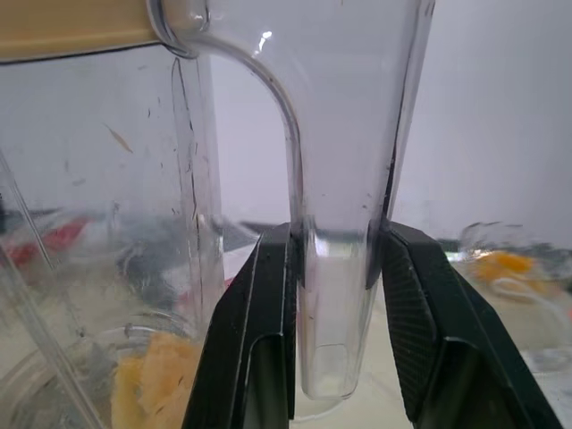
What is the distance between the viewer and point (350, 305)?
0.097 m

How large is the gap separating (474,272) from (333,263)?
1.573 feet

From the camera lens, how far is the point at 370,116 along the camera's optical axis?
7.2 centimetres

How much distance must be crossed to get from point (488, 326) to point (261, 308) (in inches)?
1.54

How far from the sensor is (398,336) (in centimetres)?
7.4

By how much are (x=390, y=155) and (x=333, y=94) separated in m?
0.020

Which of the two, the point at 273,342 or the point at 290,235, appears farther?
the point at 290,235

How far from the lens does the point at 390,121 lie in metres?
0.075

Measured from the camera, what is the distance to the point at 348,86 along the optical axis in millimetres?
69

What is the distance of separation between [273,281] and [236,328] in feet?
0.040

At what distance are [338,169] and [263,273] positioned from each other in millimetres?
27

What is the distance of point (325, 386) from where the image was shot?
11.4 centimetres

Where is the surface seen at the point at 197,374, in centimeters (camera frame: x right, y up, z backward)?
(-1.4, -2.6, -5.6)

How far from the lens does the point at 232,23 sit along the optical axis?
0.066 m

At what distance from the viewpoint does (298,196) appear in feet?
0.273

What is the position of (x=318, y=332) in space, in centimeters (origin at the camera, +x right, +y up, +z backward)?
(1.0, -3.5, -10.3)

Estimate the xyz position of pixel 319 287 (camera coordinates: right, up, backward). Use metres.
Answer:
(0.010, -0.019, -0.092)

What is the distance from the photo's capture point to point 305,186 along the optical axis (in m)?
0.080

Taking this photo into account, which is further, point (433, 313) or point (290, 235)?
point (290, 235)

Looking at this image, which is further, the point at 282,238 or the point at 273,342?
the point at 282,238
